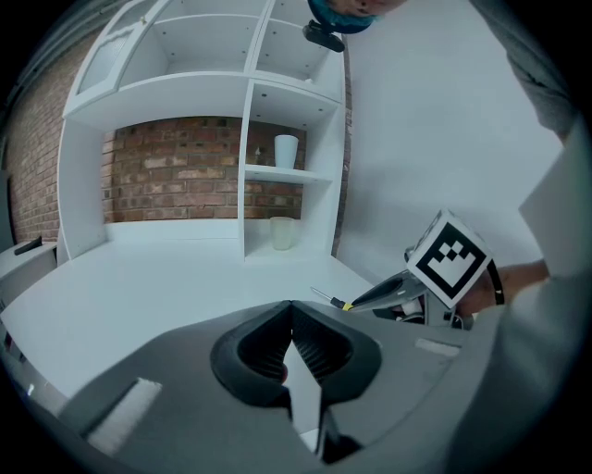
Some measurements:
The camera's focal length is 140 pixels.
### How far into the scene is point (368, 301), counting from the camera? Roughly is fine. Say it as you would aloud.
eighteen centimetres

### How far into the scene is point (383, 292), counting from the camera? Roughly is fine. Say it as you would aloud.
nineteen centimetres

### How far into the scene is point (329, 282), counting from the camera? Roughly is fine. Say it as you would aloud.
thirty-two centimetres

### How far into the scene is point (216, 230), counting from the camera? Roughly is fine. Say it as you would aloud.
fifty-four centimetres

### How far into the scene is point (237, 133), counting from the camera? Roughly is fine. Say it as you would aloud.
fifty-three centimetres

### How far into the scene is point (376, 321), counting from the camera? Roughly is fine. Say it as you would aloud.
seven centimetres

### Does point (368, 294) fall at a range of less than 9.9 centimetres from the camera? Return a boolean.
false

